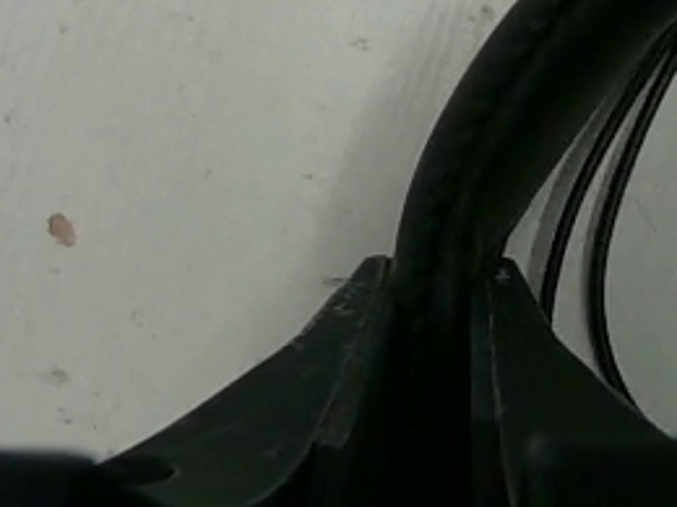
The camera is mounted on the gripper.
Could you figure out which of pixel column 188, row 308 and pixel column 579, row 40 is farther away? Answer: pixel column 188, row 308
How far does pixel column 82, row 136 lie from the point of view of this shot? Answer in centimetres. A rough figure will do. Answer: 17
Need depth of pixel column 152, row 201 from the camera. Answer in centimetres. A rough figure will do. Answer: 17
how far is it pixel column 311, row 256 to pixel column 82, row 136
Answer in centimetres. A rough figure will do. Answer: 4
